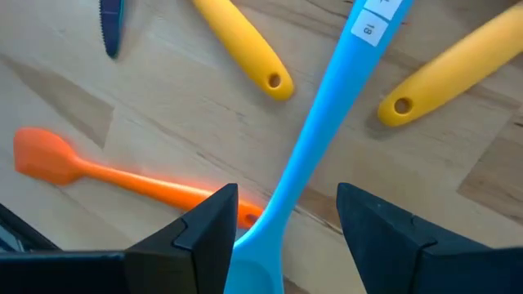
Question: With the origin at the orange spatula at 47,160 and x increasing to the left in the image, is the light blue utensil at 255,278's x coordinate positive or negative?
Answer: Negative.

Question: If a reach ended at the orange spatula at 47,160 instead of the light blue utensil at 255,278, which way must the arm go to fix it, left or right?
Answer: Right.

